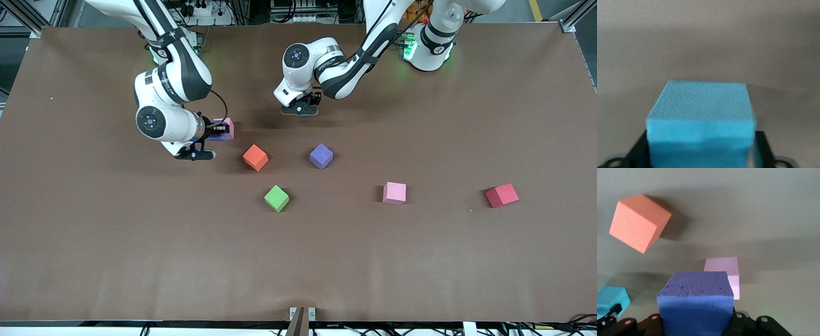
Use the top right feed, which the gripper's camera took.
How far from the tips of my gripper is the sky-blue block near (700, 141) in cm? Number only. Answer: 4.5
